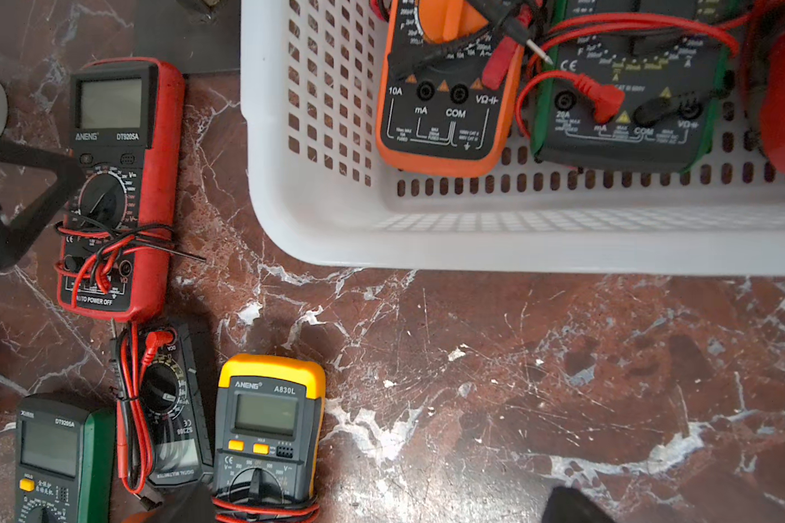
Would shifting the gripper to the right, as the camera sees it, shrink its sideways misalignment with the red multimeter at 126,111? Format: JSON Answer: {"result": "no"}
After a horizontal mirror of the image, is the orange-cased multimeter at 445,118 found to the left or right of the red multimeter at 126,111? Format: JSON Answer: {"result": "left"}
